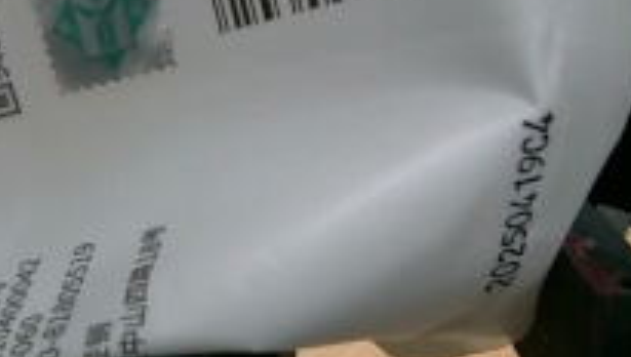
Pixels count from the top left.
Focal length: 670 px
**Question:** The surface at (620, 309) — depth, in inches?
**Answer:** ~2.6 in

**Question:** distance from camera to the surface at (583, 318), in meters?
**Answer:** ~0.071 m

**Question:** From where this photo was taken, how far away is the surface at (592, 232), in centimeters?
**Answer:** ~8.0 cm

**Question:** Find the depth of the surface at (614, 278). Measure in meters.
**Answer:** ~0.070 m

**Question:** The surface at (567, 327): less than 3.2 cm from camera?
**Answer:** no

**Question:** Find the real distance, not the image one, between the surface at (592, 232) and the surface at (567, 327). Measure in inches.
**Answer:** ~0.5 in

